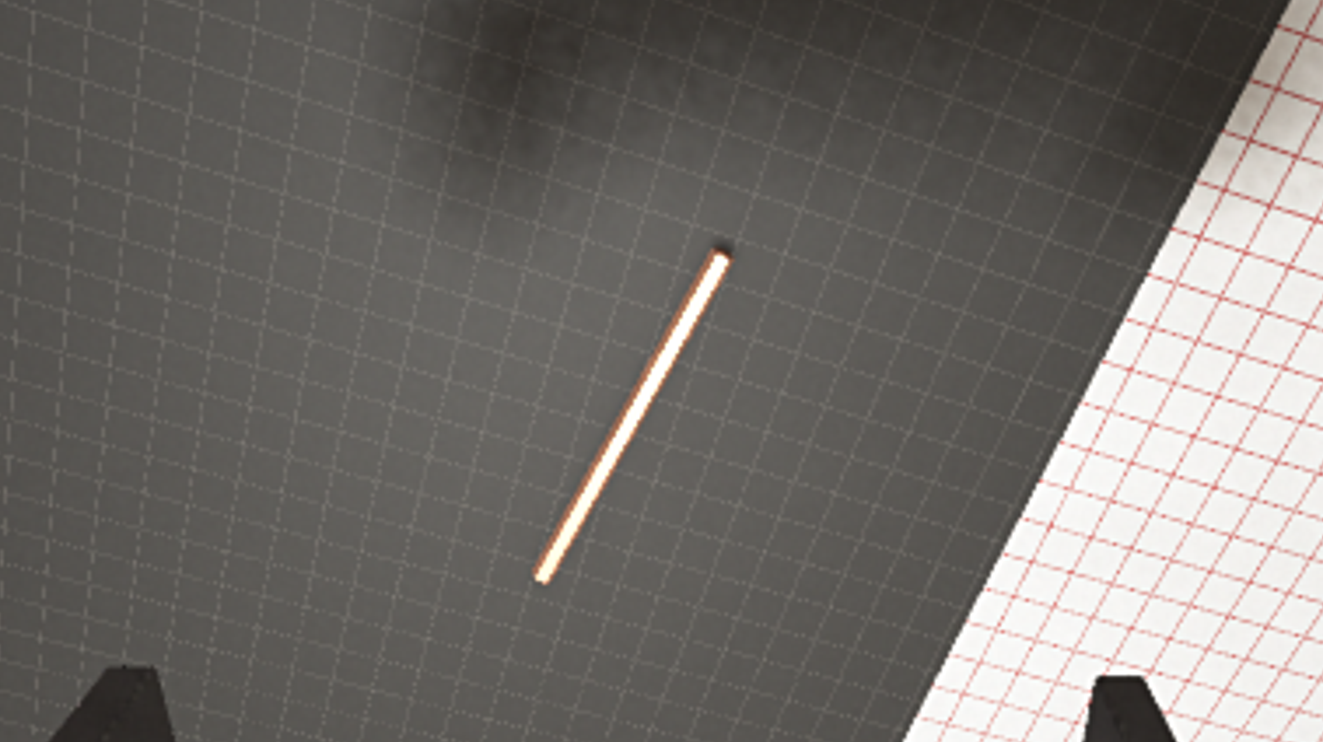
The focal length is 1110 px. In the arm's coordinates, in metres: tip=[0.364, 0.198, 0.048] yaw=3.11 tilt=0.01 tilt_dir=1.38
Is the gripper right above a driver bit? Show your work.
Driver bit: at (635, 411)
Going straight down, the gripper lands at: (673, 356)
Offset right in the picture ~ -0.007 m
Offset up in the picture ~ -0.011 m
Picture right, in the arm's axes = (cos(yaw), sin(yaw)) = (cos(3.11), sin(3.11)) = (-1.000, 0.032)
Picture up, in the arm's axes = (-sin(yaw), cos(yaw)) = (-0.032, -1.000)
Move = offset right * picture right + offset up * picture up = -0.007 * (-1.000, 0.032) + (-0.011) * (-0.032, -1.000) = (0.007, 0.011) m
New position = tip + move = (0.364, 0.198) + (0.007, 0.011) = (0.371, 0.209) m
Distance to move = sqrt(0.007**2 + 0.011**2) = 0.013 m
Lined up (within 0.02 m)? 0.013 < 0.02, so yes
